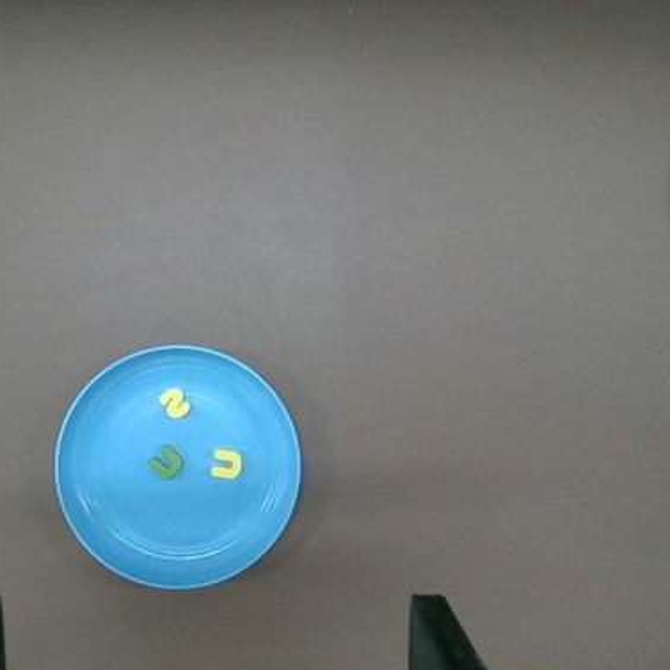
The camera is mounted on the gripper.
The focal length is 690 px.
Question: How far forward until the jaws are level with the blue plate located at column 123, row 519?
Answer: about 398 millimetres

Question: Could you work out how far sideways the hand has to go to line up with the blue plate located at column 123, row 519?
Answer: left by 97 millimetres

